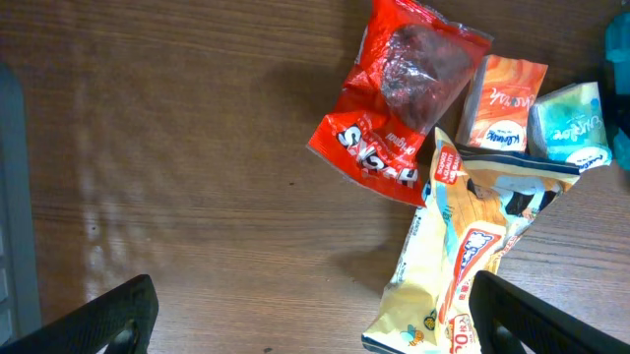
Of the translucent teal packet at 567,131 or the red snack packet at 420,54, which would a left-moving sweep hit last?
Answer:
the red snack packet
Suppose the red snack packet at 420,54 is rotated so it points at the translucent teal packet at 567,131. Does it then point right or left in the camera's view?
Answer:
right
